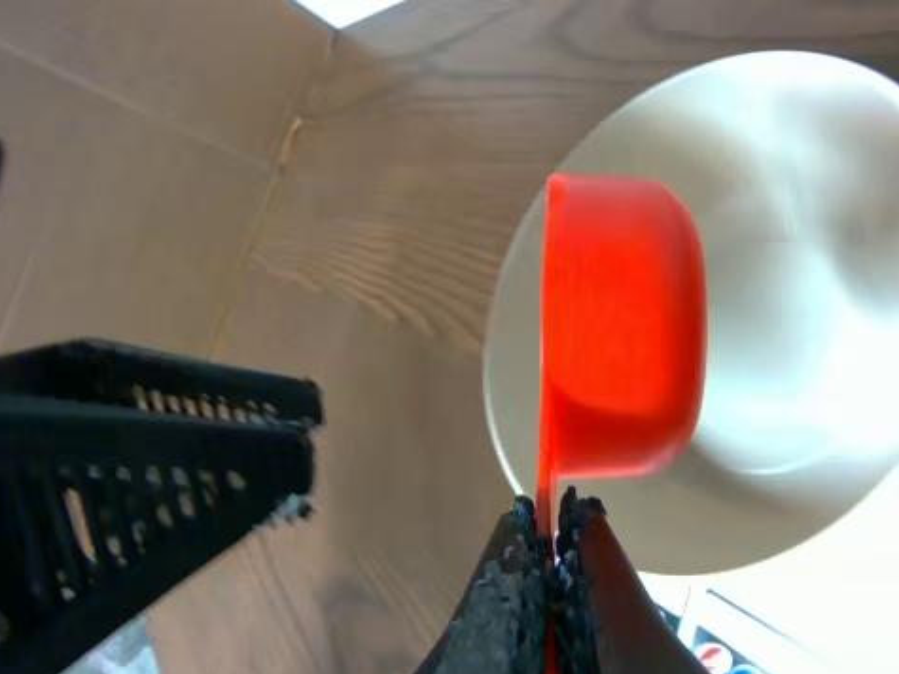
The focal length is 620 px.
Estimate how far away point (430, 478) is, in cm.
41.6
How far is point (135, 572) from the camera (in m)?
0.123
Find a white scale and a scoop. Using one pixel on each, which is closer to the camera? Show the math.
White scale: pixel (835, 612), depth ≈ 20.5 cm
Scoop: pixel (625, 290), depth ≈ 9.9 cm
Comparison: 9.9 < 20.5
Answer: scoop
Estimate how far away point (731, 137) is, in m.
0.222
